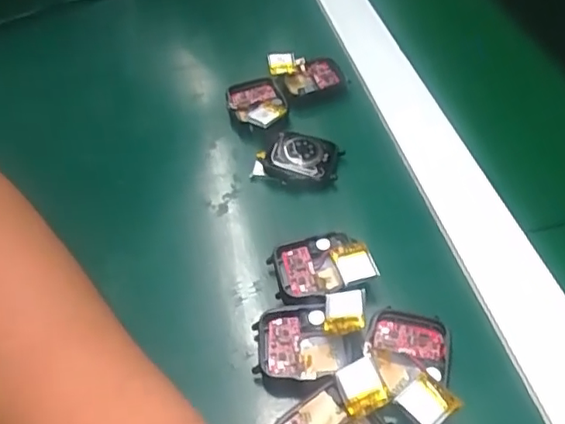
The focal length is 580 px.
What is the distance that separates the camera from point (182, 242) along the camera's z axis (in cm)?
33.1

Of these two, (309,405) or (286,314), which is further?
(286,314)

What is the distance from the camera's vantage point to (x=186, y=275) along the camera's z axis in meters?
0.314

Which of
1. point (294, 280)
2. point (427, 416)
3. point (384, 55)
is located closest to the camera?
point (427, 416)

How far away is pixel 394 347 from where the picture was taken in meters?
0.273

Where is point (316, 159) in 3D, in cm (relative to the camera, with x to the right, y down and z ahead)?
(2.0, -3.2, 34.6)

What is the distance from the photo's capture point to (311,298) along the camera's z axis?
0.942 ft

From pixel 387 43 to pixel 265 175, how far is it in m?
0.310

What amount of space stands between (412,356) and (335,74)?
21.5 cm

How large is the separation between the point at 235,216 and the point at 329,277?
6.9 cm

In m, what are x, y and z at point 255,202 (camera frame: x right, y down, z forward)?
(-0.016, -0.006, 0.348)

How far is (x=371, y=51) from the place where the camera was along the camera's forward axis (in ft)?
1.986

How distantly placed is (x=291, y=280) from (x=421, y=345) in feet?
0.231

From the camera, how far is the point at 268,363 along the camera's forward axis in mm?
271

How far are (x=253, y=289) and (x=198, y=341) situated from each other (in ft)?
0.128

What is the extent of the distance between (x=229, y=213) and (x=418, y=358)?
0.134m

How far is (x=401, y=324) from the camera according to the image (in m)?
0.278

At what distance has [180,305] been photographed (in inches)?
11.89

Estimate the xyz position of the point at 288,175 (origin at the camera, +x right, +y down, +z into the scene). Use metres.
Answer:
(0.004, -0.022, 0.350)

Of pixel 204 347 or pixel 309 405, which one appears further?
pixel 204 347

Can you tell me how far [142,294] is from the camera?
0.311 m

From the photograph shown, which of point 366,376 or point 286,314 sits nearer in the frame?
point 366,376

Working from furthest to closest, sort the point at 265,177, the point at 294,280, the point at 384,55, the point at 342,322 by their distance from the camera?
the point at 384,55 > the point at 265,177 > the point at 294,280 > the point at 342,322
